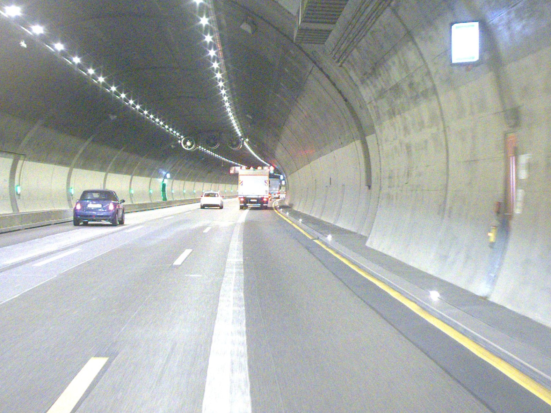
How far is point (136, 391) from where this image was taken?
29.4 ft

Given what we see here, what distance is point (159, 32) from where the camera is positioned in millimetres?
51399

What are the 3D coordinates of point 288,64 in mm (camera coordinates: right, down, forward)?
(500, -5309, 45082)

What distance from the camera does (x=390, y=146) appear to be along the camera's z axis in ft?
96.4

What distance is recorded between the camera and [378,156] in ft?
120

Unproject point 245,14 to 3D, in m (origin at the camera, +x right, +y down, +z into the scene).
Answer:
(-0.97, -6.25, 39.12)

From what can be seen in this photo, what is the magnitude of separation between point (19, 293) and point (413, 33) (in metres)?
8.16

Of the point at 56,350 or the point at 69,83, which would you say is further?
the point at 69,83

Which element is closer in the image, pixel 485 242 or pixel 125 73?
pixel 485 242

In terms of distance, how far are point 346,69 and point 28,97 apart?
26.3 metres

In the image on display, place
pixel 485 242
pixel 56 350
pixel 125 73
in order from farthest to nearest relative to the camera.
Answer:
pixel 125 73, pixel 485 242, pixel 56 350

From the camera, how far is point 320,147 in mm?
63058

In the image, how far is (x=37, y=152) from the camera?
224 feet

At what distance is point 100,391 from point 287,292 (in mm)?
8795

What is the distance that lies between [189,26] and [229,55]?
16.9ft

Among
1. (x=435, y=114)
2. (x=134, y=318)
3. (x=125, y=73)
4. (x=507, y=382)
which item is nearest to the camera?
(x=507, y=382)

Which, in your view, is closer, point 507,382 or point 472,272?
point 507,382

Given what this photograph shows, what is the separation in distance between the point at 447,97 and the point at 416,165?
5.17 metres

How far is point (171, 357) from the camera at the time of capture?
10737mm

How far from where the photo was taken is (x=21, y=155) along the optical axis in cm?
6430

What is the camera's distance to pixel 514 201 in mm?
15804

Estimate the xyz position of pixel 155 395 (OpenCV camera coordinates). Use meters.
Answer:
(-0.88, 1.38, 8.76)

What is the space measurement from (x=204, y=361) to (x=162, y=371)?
2.26 ft
